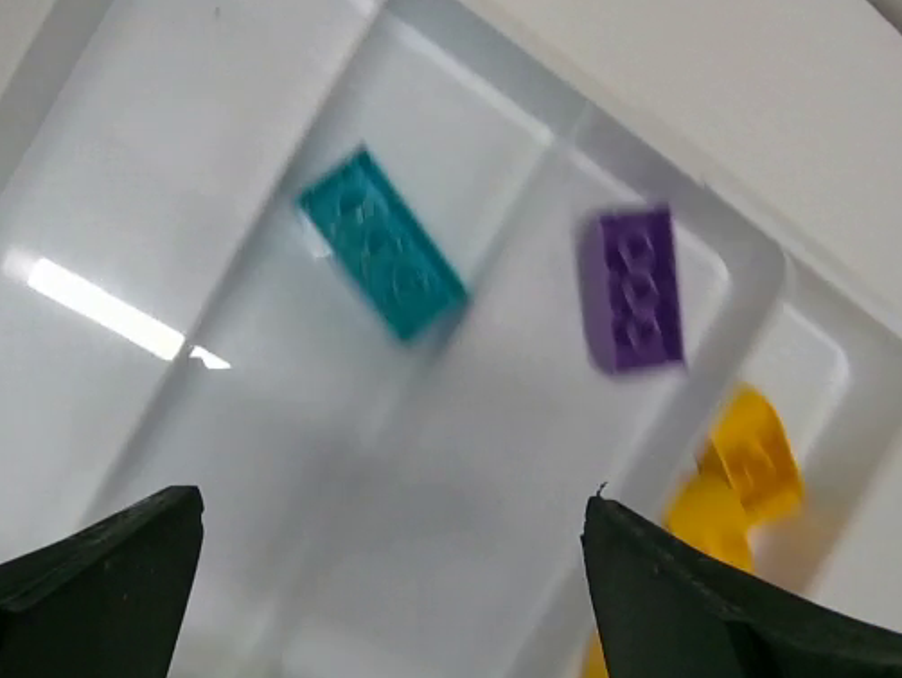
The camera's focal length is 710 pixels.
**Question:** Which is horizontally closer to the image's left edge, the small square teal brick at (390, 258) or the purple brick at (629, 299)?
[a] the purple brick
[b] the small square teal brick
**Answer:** b

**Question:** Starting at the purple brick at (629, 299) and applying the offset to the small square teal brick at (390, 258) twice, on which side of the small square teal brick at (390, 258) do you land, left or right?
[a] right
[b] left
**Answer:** b

